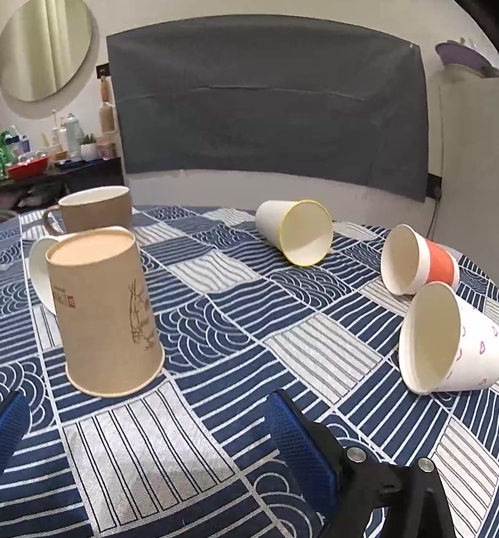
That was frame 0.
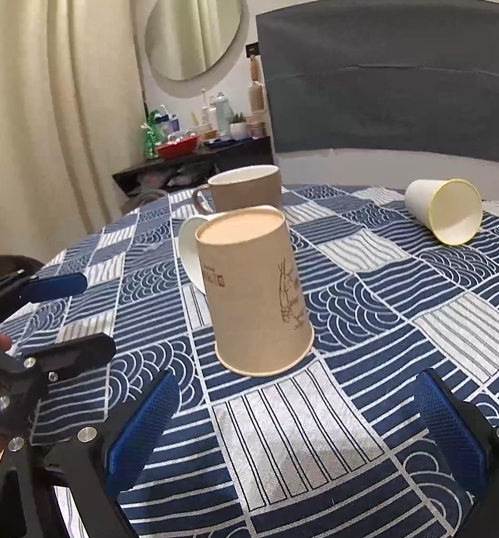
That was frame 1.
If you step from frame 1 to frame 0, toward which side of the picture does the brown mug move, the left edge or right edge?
left edge

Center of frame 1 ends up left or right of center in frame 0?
left

